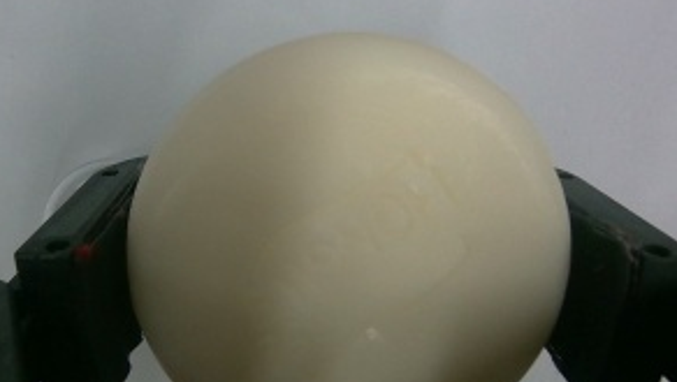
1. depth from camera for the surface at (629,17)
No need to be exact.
approximately 155 mm
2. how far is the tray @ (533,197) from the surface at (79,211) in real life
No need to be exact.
This photo doesn't show any tray.
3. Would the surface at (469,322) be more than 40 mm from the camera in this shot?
yes
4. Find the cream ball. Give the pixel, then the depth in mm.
(348,255), 69 mm
